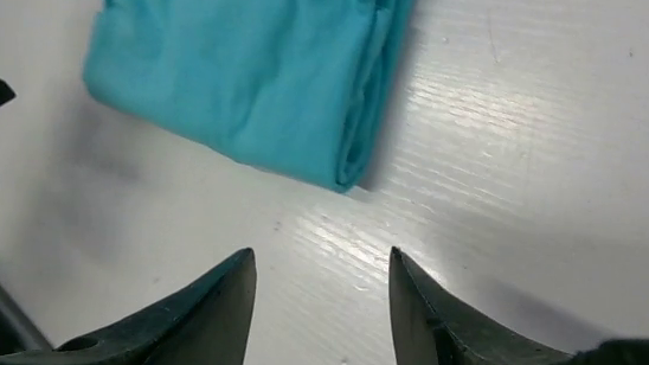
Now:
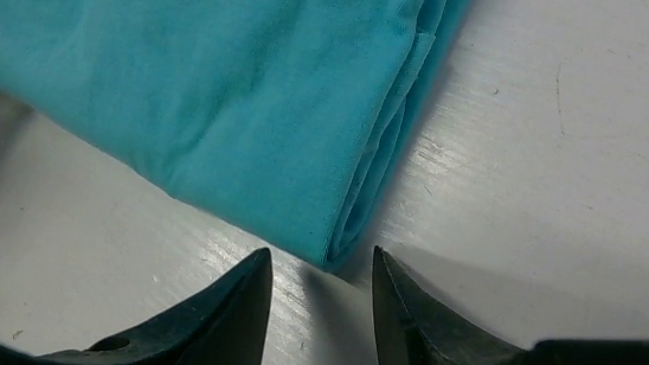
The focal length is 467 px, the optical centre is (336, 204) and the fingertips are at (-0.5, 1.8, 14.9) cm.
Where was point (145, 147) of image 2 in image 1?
[214, 130]
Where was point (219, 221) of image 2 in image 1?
[272, 175]
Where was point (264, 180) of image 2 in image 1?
[289, 137]
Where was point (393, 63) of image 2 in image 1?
[360, 37]
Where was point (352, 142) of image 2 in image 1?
[338, 99]
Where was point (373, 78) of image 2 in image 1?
[348, 51]
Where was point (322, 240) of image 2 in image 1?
[330, 170]
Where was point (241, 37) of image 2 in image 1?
[261, 40]
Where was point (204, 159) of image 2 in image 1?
[252, 131]
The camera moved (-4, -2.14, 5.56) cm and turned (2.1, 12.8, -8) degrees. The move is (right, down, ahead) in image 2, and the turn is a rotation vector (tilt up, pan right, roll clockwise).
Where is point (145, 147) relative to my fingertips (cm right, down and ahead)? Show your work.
Match in image 1: (214, 130)
Lens distortion: small
Without the rotation = (214, 130) rotated by (-2.1, -12.8, 8) degrees = (107, 117)
Parallax in x = 107 − 145 = -38 px
Pixels from centre = 107 − 336 = -229 px
Depth = (focal length × move right − pixels from centre × move ahead) ÷ parallax = (467 × (-4) − (-229) × 5.56) ÷ (-38) = (-1868 − (-1273.24)) ÷ (-38) = -594.76 ÷ (-38) = 15.7 cm
Right of the camera = (x − centre x) × depth ÷ focal length = (145 − 336) × 15.7 ÷ 467 = -6.4 cm
Down from the camera = (y − centre y) × depth ÷ focal length = (147 − 204) × 15.7 ÷ 467 = -1.9 cm
Offset = (right, down, depth) − fingertips = (-6.4, -1.9, 15.7) − (-0.5, 1.8, 14.9) = (-5.9, -3.7, 0.8) cm
Is that point where the fingertips would close? no
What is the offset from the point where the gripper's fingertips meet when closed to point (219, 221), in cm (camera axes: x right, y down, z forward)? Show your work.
Match in image 1: (272, 175)
Lens distortion: small
Without the rotation = (272, 175) rotated by (-2.1, -12.8, 8) degrees = (165, 174)
Parallax in x = 165 − 219 = -54 px
Pixels from centre = 165 − 336 = -171 px
Depth = (focal length × move right − pixels from centre × move ahead) ÷ parallax = (467 × (-4) − (-171) × 5.56) ÷ (-54) = (-1868 − (-950.76)) ÷ (-54) = -917.24 ÷ (-54) = 17.0 cm
Right of the camera = (x − centre x) × depth ÷ focal length = (219 − 336) × 17.0 ÷ 467 = -4.3 cm
Down from the camera = (y − centre y) × depth ÷ focal length = (221 − 204) × 17.0 ÷ 467 = 0.6 cm
Offset = (right, down, depth) − fingertips = (-4.3, 0.6, 17.0) − (-0.5, 1.8, 14.9) = (-3.8, -1.2, 2.1) cm
Is that point where the fingertips would close? no
